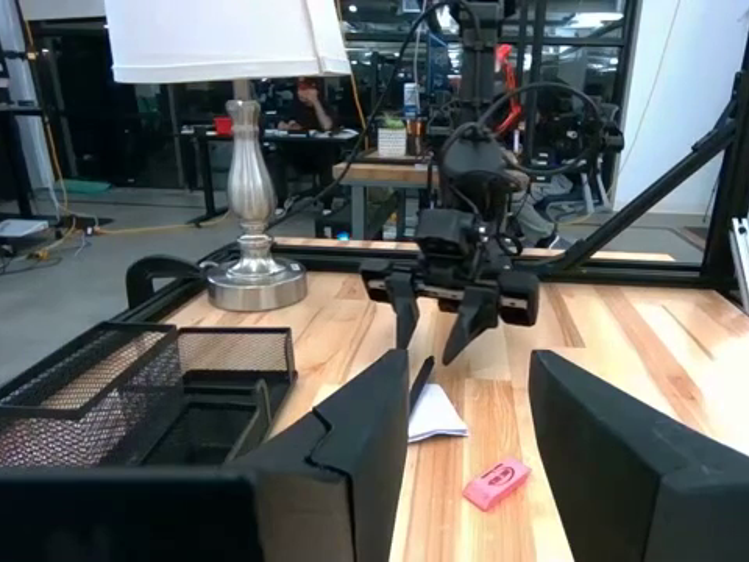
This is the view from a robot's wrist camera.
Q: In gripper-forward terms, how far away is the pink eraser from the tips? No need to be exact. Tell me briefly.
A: The pink eraser is 17 centimeters ahead.
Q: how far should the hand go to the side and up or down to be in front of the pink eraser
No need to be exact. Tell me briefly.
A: You'd go 3 centimeters to the right and 19 centimeters down.
